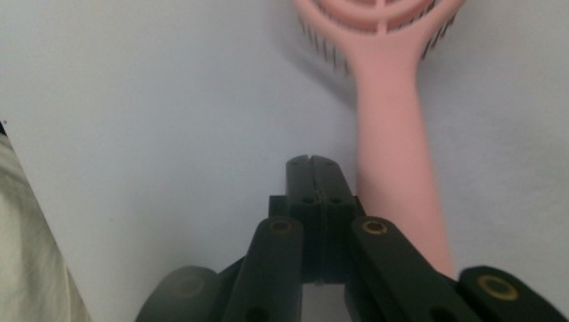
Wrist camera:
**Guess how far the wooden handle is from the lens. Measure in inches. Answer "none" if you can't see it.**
none

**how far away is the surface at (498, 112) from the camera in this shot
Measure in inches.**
It's about 4 inches away.

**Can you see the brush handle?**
Yes

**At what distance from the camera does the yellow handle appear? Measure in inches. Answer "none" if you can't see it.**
none

